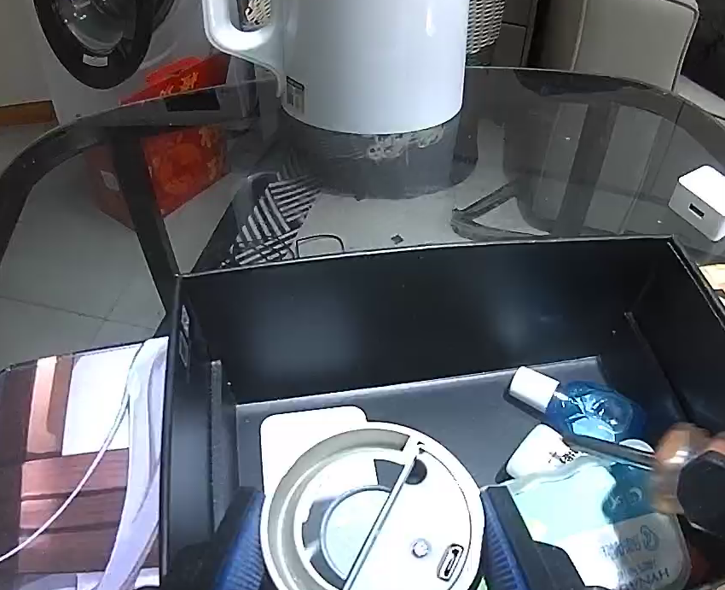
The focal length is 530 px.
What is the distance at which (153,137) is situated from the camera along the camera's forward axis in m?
0.381

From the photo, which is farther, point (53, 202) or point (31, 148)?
point (31, 148)

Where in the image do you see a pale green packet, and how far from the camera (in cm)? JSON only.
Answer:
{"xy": [617, 540], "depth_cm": 12.8}

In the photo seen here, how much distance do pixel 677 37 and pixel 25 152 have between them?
86.0cm

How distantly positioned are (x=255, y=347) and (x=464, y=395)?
3.34 inches

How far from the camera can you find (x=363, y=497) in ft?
0.362

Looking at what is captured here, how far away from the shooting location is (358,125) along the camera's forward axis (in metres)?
0.362

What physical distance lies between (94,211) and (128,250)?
63mm

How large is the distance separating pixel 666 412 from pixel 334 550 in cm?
13.9

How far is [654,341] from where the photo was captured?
7.16 inches

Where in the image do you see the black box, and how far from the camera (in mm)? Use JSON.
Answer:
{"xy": [429, 309], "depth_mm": 178}

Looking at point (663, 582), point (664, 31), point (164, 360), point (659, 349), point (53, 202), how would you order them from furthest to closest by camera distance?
point (664, 31)
point (53, 202)
point (164, 360)
point (659, 349)
point (663, 582)

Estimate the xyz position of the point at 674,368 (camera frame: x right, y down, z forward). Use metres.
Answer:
(0.116, 0.024, 0.169)

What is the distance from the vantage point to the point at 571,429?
17.9 cm

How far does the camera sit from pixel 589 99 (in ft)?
1.444

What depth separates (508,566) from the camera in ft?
0.276

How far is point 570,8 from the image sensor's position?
75.6cm

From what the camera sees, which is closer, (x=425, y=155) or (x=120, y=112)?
(x=425, y=155)

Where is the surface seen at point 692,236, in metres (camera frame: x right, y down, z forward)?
(0.216, -0.045, 0.296)
